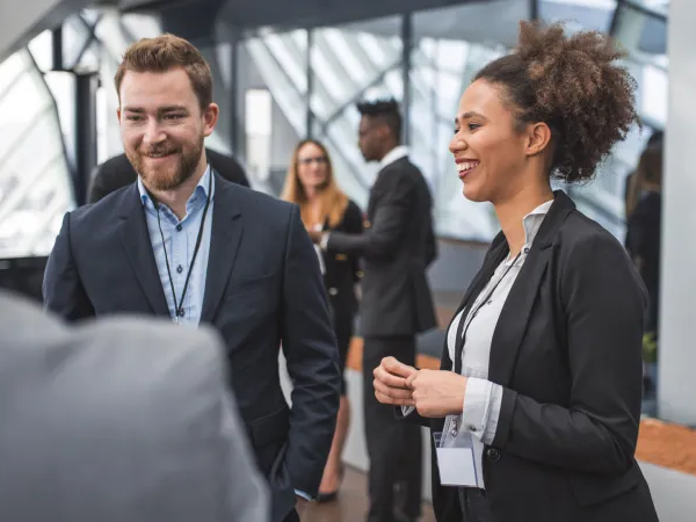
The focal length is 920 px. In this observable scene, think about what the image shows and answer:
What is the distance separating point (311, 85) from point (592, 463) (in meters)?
6.54

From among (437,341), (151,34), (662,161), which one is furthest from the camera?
(151,34)

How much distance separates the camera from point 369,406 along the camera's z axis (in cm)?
420

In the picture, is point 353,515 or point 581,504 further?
point 353,515

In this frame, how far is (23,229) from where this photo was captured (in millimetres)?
14991

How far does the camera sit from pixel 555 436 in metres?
1.58

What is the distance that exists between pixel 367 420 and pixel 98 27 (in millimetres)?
7220

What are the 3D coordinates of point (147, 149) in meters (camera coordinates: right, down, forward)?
(-0.40, -0.22, 1.82)

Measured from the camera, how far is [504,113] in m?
1.86

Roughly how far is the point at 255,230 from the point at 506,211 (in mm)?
515

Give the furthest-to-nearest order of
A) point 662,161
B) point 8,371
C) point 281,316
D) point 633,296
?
point 662,161 > point 281,316 > point 633,296 > point 8,371

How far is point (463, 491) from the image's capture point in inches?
71.6

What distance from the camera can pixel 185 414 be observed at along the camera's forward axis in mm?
693

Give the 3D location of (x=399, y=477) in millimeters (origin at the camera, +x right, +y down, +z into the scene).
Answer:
(239, 1002, 4240)

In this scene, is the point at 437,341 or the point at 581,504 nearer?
the point at 581,504

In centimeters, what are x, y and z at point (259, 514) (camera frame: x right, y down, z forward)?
(-8, 22, 79)

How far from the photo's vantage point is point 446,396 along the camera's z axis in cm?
167

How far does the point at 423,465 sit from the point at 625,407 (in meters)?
3.08

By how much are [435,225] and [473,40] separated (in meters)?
1.28

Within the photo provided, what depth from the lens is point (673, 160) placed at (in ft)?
13.7

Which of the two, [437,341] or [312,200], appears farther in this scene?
[437,341]

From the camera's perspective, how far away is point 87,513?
0.65 metres

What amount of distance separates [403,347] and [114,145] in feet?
23.0
